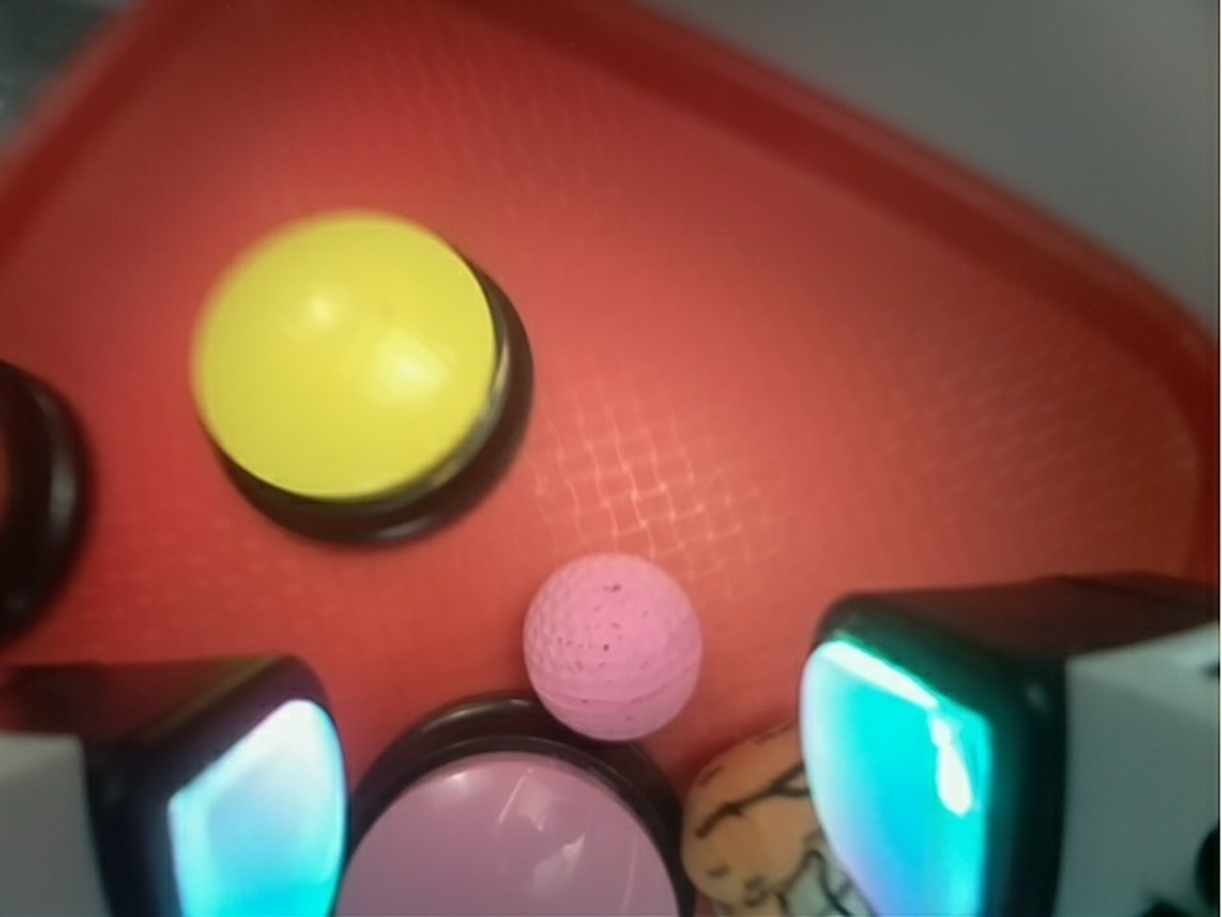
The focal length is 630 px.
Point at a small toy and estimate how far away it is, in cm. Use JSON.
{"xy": [757, 854], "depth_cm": 12.6}
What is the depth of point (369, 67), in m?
0.20
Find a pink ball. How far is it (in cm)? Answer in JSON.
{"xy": [613, 625], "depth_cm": 13.1}
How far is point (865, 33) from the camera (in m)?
0.21
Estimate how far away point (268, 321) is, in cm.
13.9
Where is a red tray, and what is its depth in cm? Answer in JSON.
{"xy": [833, 371], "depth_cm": 18.4}
